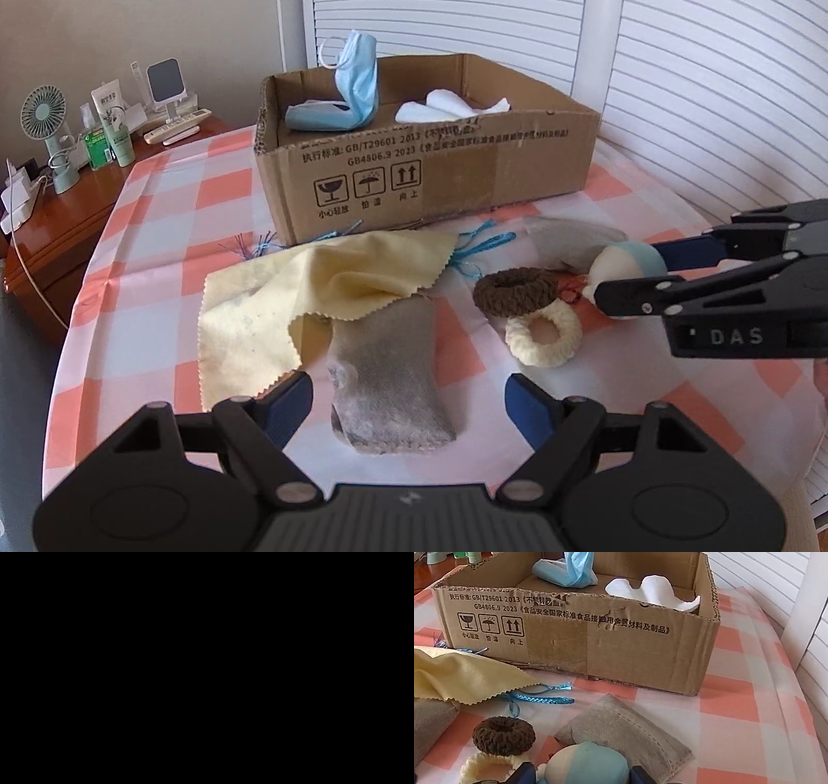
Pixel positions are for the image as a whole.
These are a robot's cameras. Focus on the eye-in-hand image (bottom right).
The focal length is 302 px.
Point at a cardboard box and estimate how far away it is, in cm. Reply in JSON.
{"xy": [593, 643], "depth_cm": 23.7}
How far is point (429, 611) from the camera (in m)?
0.374
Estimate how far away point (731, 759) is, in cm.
20.1
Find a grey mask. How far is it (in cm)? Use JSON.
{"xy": [626, 740], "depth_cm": 19.4}
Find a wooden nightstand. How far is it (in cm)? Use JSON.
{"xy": [432, 570], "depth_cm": 67.8}
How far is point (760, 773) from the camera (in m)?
0.190
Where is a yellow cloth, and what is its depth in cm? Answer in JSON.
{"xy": [448, 675], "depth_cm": 22.7}
